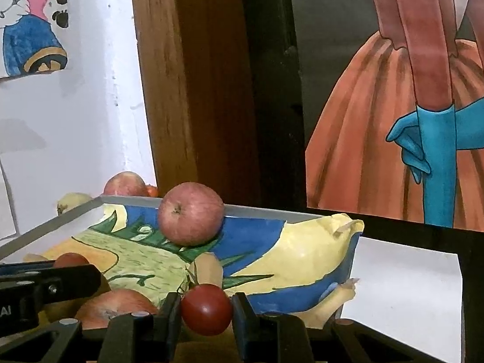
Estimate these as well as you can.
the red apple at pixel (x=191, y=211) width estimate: 6.9 centimetres.
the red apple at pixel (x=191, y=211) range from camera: 33.3 centimetres.
